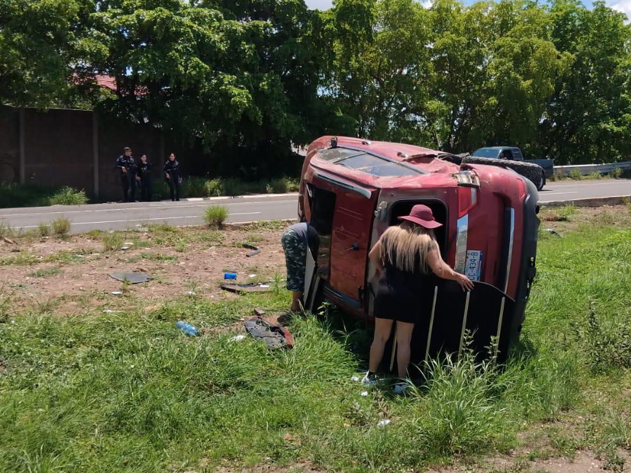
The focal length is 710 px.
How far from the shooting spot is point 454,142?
36.4m

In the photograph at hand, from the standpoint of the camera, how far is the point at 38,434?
465cm

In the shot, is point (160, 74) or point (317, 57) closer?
point (160, 74)

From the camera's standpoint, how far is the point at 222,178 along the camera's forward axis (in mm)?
26752

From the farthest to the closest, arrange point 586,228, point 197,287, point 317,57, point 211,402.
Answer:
point 317,57 → point 586,228 → point 197,287 → point 211,402

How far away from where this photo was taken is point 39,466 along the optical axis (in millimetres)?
4271

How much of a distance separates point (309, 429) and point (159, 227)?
8877 mm

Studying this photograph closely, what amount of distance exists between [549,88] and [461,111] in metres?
4.47

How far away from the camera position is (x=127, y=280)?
9.39 meters

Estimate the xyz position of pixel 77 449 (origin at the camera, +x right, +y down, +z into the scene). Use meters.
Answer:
(-1.50, 1.36, 4.65)

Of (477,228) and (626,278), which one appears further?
(626,278)

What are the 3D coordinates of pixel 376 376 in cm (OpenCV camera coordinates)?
(54, 121, 610)

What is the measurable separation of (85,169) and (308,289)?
19370 mm

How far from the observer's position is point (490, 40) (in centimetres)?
3469

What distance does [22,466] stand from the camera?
4.31 metres

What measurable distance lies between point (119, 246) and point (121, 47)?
1395 centimetres

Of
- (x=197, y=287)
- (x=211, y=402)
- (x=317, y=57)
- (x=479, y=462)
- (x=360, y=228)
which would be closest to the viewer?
(x=479, y=462)

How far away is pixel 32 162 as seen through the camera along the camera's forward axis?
23.9 metres

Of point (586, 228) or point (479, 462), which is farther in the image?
point (586, 228)

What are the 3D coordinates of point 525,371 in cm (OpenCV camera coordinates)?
(186, 119, 609)

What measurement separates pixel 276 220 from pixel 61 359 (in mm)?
9042

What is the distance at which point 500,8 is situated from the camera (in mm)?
34633

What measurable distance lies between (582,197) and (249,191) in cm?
1153
